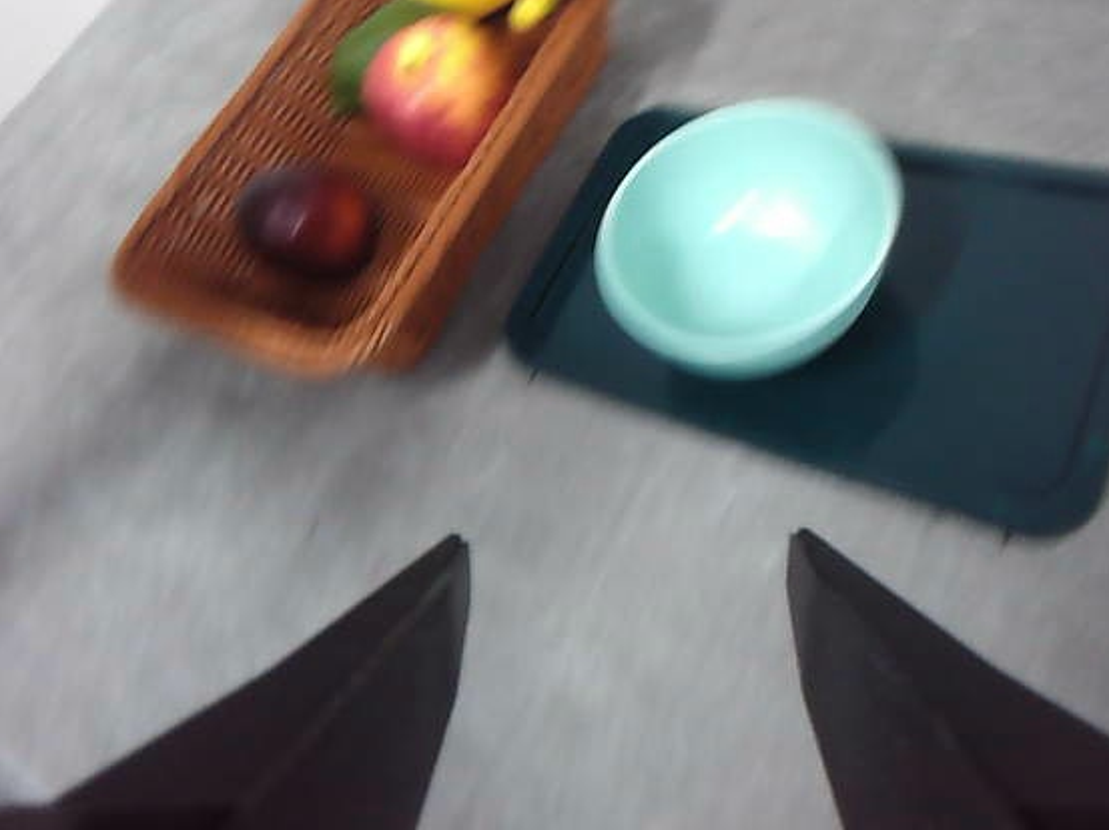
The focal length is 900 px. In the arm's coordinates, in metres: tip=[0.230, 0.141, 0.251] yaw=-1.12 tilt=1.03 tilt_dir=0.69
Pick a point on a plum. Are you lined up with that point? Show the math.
Plum: at (307, 219)
Spot straight below the gripper: (874, 817)
Gap right in the image ≈ -0.229 m
Gap up in the image ≈ 0.268 m
Image right, in the arm's axes = (cos(yaw), sin(yaw)) = (cos(-1.12), sin(-1.12)) = (0.436, -0.900)
Image up, in the arm's axes = (-sin(yaw), cos(yaw)) = (0.900, 0.436)
Move = gap right × image right + gap up × image up = -0.229 × (0.436, -0.900) + 0.268 × (0.900, 0.436) = (0.141, 0.323) m
Target = tip + move = (0.230, 0.141) + (0.141, 0.323) = (0.371, 0.464) m
Distance to move = √(0.141² + 0.323²) = 0.352 m
Lined up (within 0.02 m)? 0.352 ≥ 0.02, so no
